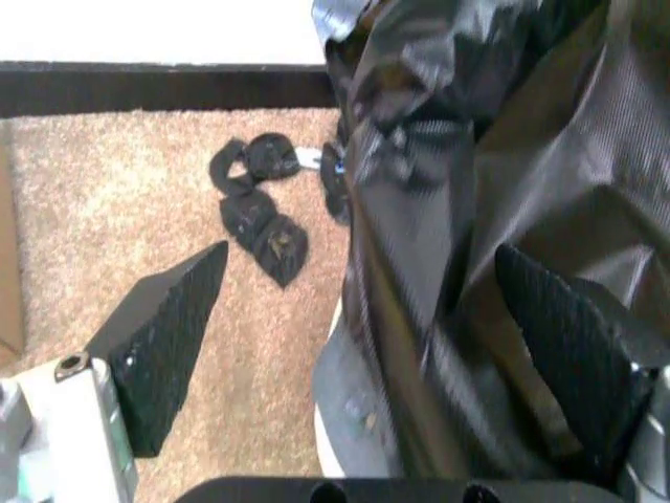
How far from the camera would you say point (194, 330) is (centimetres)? 10
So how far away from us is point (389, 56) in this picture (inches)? 5
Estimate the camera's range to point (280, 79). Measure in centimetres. 45
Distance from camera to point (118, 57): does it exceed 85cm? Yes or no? No.
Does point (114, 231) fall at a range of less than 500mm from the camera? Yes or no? Yes.
